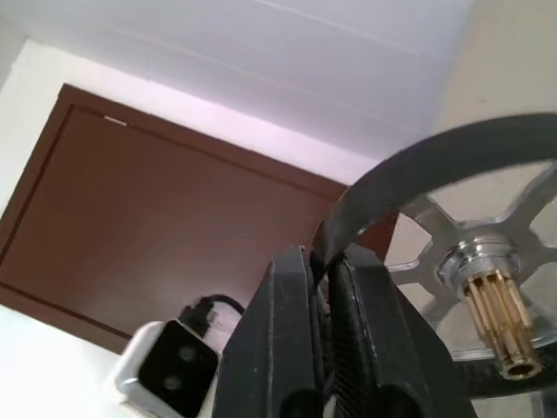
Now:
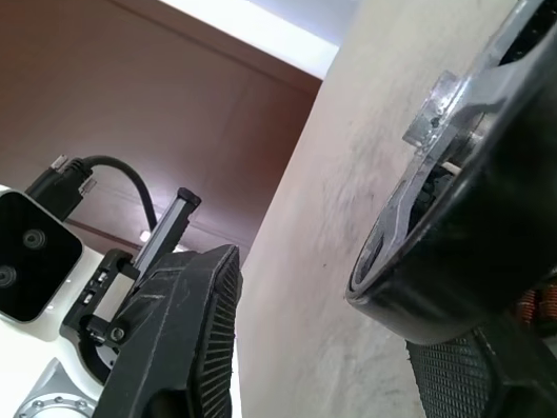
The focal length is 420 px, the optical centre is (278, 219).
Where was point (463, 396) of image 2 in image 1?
on the gripper
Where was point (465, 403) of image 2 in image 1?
on the gripper
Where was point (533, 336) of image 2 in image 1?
on the gripper
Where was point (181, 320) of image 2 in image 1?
on the gripper
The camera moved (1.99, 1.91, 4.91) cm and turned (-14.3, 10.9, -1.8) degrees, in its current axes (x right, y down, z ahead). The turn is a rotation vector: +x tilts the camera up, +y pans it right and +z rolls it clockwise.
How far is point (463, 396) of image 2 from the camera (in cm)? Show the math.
Same point in image 1: it moves with the camera, so can't triangulate
Depth by eye ≈ 6.8 cm
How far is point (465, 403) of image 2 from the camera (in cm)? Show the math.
Same point in image 1: it moves with the camera, so can't triangulate
Depth by eye ≈ 6.8 cm
